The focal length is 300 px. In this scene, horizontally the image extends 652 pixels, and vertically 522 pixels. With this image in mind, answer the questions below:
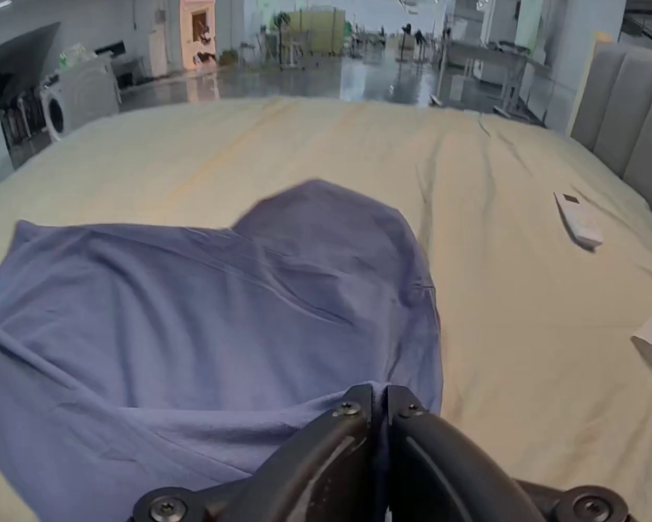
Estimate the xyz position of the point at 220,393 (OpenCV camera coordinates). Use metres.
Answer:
(-0.077, 0.090, 0.188)

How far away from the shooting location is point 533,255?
0.906ft

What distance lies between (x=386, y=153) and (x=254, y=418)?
17.37 inches

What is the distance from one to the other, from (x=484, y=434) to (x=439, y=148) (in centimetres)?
48.6

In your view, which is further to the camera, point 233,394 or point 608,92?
point 608,92

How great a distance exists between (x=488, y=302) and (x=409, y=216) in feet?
0.466

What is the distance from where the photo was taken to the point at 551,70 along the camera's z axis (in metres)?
2.157

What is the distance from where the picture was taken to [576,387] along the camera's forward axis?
0.161 metres

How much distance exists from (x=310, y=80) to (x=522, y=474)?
15.197 feet

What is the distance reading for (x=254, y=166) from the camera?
44.6 centimetres

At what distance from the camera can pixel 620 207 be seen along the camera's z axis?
347 millimetres

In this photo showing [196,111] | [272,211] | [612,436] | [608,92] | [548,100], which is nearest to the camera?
[612,436]

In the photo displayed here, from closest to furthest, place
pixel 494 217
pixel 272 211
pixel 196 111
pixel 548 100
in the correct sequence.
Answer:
pixel 272 211 → pixel 494 217 → pixel 196 111 → pixel 548 100

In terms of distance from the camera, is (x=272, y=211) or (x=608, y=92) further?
(x=608, y=92)

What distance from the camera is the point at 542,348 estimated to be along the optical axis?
193mm

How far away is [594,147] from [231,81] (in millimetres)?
5096

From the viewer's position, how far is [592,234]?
28.8 centimetres

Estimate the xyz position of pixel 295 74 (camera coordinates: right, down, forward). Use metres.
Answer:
(-0.604, -3.021, 4.261)

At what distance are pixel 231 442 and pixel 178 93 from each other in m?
5.279

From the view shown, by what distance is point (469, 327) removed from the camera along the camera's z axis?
218 millimetres

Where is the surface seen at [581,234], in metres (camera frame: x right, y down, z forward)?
(0.332, -0.037, 0.289)

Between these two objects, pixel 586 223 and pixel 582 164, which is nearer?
pixel 586 223

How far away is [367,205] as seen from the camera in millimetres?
283
